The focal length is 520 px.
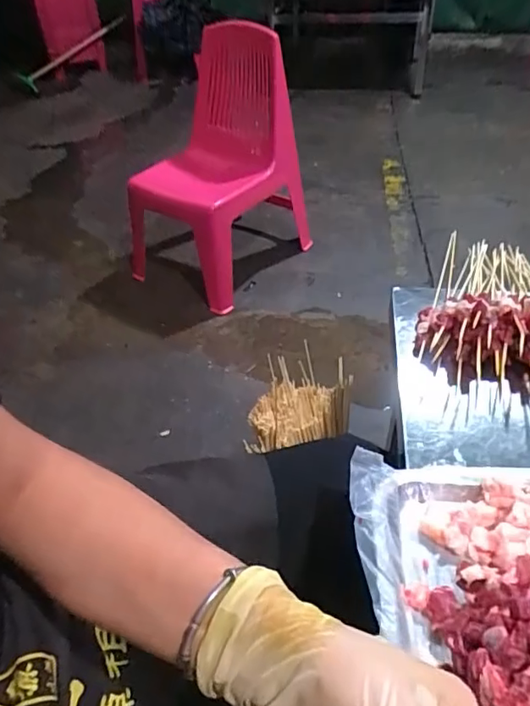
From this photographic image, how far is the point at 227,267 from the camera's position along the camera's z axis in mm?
1387

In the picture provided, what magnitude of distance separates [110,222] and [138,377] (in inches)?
32.62

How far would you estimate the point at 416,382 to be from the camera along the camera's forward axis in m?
0.58

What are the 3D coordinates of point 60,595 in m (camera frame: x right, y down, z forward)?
(-0.116, 0.138, 0.297)

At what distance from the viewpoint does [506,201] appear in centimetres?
194.7

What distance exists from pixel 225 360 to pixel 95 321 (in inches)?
16.37

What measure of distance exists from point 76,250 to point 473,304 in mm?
1502

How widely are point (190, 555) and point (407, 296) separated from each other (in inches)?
17.34

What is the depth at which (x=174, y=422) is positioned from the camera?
1.22 metres

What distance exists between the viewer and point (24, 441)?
0.33 meters

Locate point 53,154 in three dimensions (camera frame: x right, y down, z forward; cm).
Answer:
(-94.0, -88.4, 232.5)

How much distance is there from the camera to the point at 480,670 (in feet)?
0.93

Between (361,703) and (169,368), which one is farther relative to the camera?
(169,368)

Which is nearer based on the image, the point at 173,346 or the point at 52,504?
the point at 52,504

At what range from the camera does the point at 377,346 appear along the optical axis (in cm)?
132.7

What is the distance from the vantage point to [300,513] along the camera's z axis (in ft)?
1.59

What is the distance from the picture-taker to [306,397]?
33.55 inches

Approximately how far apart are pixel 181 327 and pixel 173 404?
0.32m

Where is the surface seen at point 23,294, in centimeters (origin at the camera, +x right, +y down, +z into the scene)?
(-73.4, -17.9, 158.6)

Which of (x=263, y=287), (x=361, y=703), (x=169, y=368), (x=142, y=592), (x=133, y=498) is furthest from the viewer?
(x=263, y=287)

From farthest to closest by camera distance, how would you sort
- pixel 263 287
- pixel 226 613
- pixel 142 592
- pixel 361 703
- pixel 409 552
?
1. pixel 263 287
2. pixel 409 552
3. pixel 142 592
4. pixel 226 613
5. pixel 361 703

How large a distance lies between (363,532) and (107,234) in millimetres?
1733

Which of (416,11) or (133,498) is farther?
(416,11)
